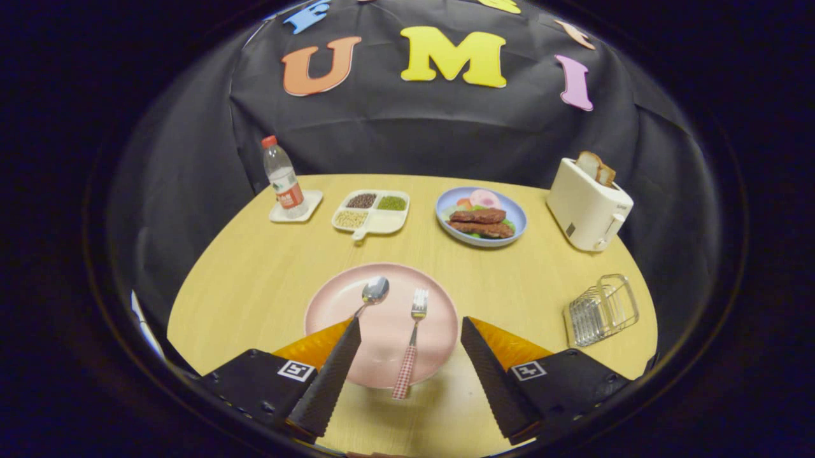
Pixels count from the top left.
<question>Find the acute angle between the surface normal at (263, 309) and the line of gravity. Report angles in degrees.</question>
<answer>0</answer>
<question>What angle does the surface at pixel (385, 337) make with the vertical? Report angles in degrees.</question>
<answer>89</answer>
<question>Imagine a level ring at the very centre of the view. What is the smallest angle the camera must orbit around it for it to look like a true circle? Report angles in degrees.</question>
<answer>47</answer>
